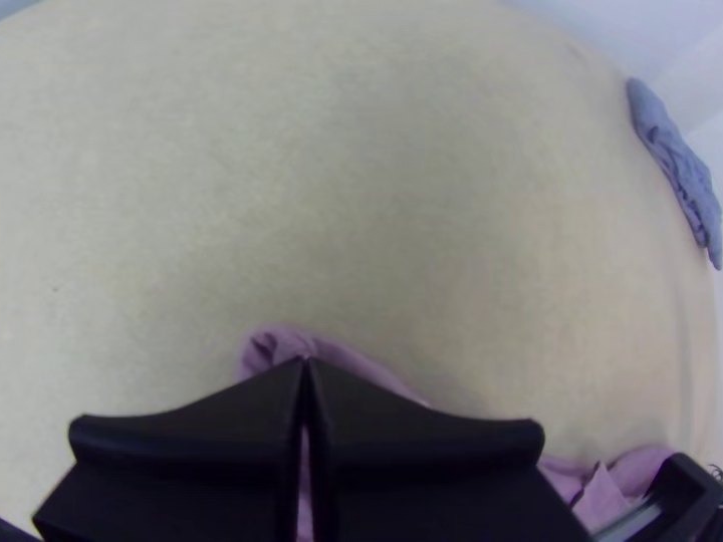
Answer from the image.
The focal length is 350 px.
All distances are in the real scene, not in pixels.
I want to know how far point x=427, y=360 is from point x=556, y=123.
8.8 inches
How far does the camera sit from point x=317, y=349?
5.3 inches
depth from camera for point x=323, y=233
5.7 inches
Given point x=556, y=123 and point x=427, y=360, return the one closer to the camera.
point x=427, y=360
